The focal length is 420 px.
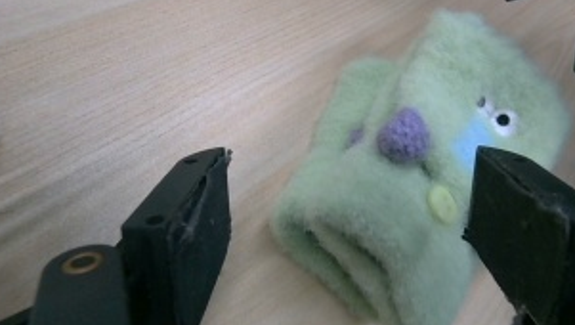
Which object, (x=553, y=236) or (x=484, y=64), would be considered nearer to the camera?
(x=553, y=236)

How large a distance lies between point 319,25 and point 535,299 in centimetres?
14.7

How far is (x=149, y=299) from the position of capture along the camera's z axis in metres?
0.071

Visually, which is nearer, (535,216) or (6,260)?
(535,216)

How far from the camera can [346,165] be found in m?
0.124

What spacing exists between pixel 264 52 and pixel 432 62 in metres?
0.066

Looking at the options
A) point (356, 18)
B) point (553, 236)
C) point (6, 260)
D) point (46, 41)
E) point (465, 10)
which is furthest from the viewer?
point (465, 10)

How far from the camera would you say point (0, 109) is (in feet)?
0.404

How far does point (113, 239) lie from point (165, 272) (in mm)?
60

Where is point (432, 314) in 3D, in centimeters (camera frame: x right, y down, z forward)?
(4.2, 4.3, 11.7)

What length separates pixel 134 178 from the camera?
0.426 feet

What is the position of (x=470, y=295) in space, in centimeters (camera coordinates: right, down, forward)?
(7.3, 5.3, 16.2)

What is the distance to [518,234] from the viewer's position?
0.245 feet

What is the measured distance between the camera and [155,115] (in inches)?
5.51

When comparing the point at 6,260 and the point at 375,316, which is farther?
the point at 375,316

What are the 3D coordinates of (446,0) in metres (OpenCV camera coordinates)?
(0.094, -0.096, 0.234)

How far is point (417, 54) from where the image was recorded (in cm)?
14.6

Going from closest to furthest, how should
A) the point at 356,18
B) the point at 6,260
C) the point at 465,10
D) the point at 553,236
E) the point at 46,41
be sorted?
the point at 553,236 → the point at 6,260 → the point at 46,41 → the point at 356,18 → the point at 465,10

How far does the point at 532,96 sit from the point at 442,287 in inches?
3.07

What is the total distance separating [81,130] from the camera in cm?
12.9

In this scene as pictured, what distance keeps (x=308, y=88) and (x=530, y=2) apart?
0.212m

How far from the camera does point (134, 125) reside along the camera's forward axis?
0.446ft

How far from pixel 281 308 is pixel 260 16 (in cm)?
11.6
